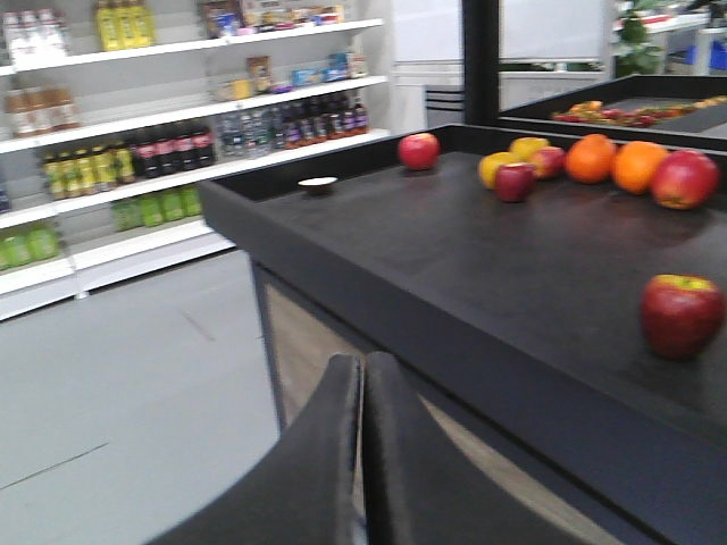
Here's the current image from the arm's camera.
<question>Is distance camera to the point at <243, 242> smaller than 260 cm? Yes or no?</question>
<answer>yes</answer>
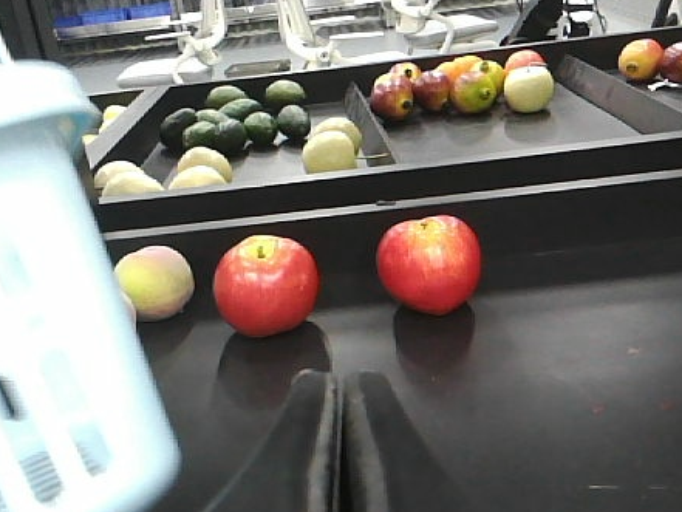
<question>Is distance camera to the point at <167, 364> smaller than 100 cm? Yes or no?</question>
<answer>yes</answer>
